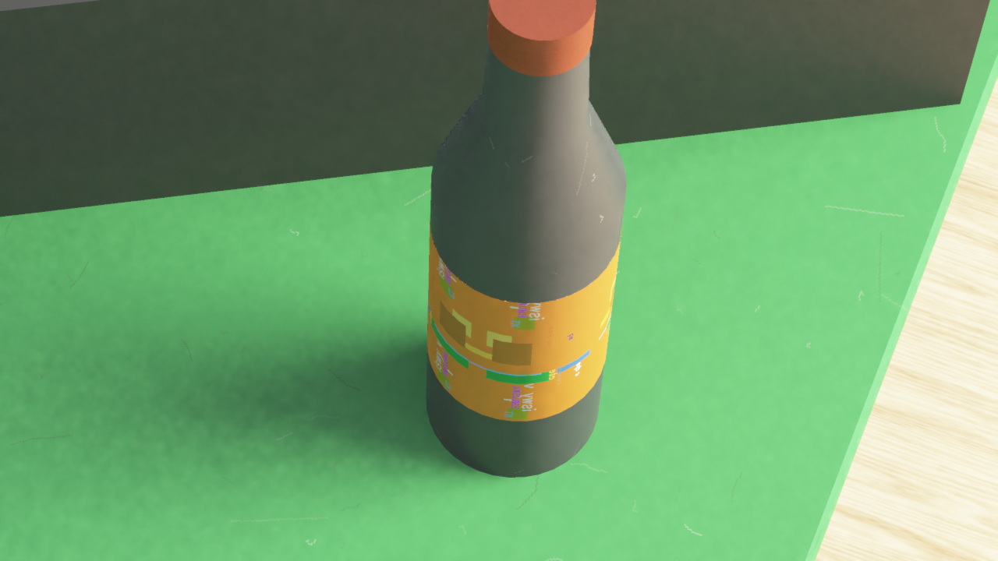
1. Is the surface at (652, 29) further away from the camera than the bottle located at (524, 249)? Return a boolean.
true
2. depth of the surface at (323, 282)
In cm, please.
From the viewpoint of this photo, the surface at (323, 282) is 104.3 cm away.
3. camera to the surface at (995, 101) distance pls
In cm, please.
The surface at (995, 101) has a depth from the camera of 192.1 cm.
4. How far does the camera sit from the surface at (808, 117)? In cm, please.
Looking through the camera, the surface at (808, 117) is about 108.3 cm away.
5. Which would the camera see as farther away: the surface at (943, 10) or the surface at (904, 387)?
Depth comparison of the surface at (943, 10) and the surface at (904, 387): the farther is the surface at (904, 387).
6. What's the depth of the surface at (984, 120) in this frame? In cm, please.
The image puts the surface at (984, 120) at a depth of 191.3 cm.
